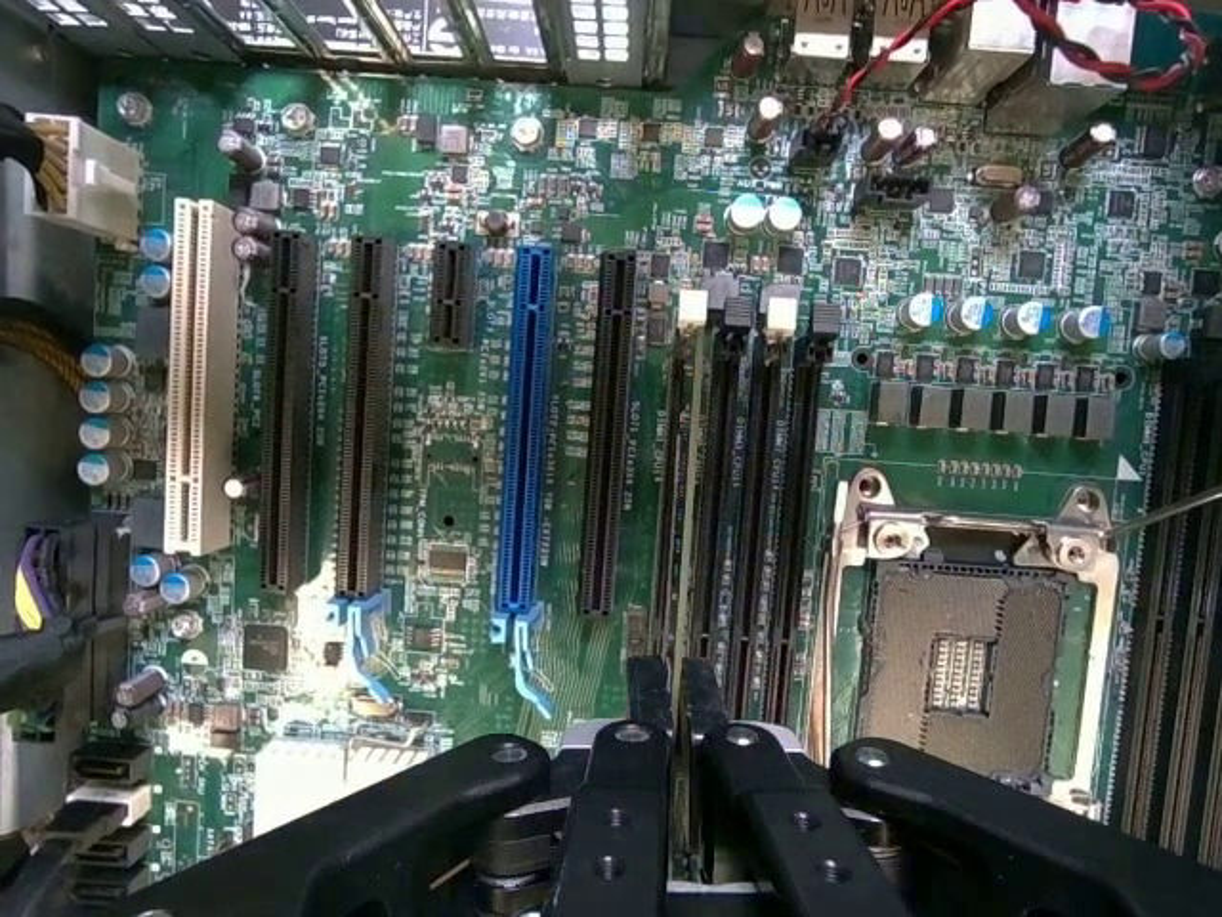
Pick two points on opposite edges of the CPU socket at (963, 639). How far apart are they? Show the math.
Real size ≈ 7.7 cm
Edges: (818, 628), (1107, 651)
Size in the image = sqrt((1107 - 818)^2 + (651 - 628)^2) = 290 px
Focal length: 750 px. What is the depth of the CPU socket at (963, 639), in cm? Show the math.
Depth = focal length * real size / size in the image = 750 * 7.7 / 290 = 19.9 cm
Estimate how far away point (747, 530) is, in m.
0.190
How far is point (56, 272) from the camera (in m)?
0.185
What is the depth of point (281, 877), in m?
0.075
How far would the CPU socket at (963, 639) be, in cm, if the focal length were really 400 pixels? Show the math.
Depth = focal length * real size / size in the image = 400 * 7.7 / 290 = 10.6 cm
